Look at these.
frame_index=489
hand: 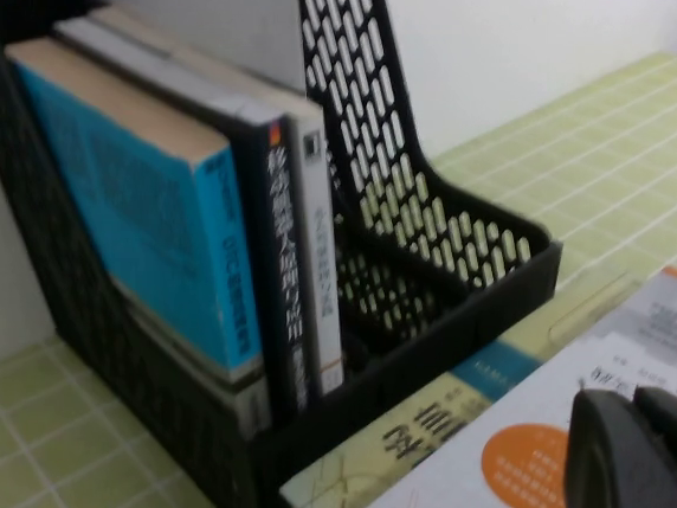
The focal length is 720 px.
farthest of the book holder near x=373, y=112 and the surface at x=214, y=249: the book holder near x=373, y=112
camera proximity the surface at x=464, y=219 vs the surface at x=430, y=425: the surface at x=430, y=425
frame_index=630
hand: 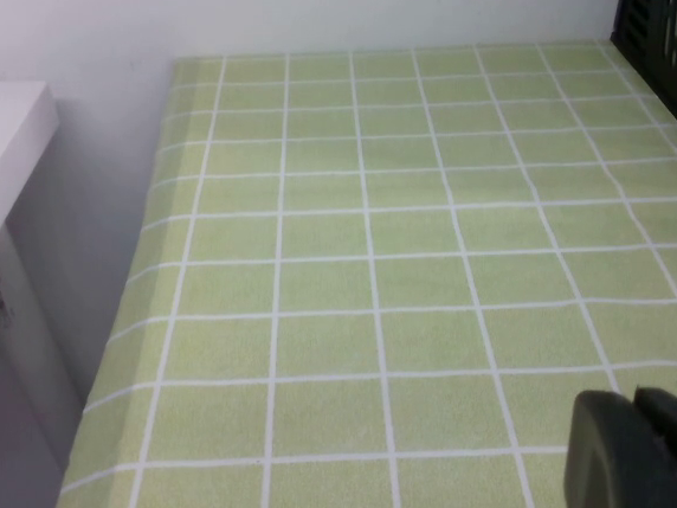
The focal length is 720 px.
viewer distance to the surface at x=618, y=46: 57.6 centimetres
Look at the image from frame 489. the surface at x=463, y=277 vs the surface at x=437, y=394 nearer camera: the surface at x=437, y=394
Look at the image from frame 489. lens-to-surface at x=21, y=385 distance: 54.8 centimetres
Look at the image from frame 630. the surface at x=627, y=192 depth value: 42.3 centimetres
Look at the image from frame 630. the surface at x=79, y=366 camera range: 78.7 centimetres
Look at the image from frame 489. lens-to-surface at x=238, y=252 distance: 31.2 centimetres
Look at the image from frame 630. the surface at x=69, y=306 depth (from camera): 73.3 centimetres
